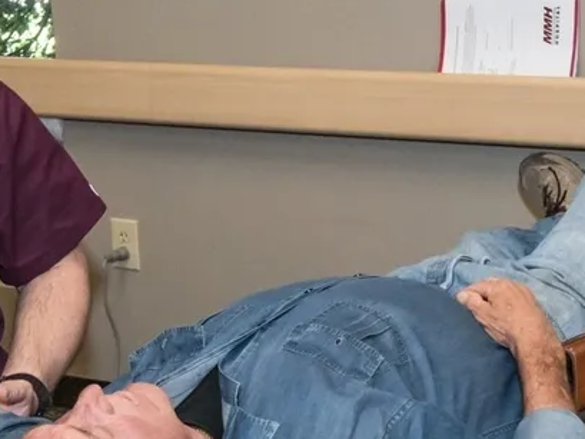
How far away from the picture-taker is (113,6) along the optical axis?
10.3 ft

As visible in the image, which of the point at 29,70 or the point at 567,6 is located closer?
the point at 567,6

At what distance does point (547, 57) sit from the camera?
8.62ft

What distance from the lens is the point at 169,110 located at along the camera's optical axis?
3.03m

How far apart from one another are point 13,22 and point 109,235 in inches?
24.0

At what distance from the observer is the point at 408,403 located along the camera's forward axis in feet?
4.98

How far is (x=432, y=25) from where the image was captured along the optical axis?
9.00 ft

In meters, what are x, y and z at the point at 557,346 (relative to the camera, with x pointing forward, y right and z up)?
(1.72, 0.31, -0.15)

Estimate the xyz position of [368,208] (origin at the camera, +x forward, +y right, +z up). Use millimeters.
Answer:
(2894, 151, 23)

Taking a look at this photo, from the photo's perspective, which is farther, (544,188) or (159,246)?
(159,246)

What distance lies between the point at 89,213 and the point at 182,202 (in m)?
1.08

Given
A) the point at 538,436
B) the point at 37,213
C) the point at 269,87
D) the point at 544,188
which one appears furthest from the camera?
the point at 269,87

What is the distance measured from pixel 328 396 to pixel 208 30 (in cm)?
159

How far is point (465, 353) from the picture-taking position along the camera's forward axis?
178 cm

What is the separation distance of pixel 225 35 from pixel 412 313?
1.34 m

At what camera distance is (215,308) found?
3.16m

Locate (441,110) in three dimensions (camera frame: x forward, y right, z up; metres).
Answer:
(2.69, 0.27, 0.20)

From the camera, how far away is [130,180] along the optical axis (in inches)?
126

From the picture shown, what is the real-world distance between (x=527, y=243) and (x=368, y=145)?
715mm

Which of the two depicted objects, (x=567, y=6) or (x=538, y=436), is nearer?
(x=538, y=436)

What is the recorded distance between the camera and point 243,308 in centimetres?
186

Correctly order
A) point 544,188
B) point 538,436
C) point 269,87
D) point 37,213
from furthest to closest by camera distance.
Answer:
point 269,87
point 544,188
point 37,213
point 538,436

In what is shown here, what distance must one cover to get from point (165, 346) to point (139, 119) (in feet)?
4.30
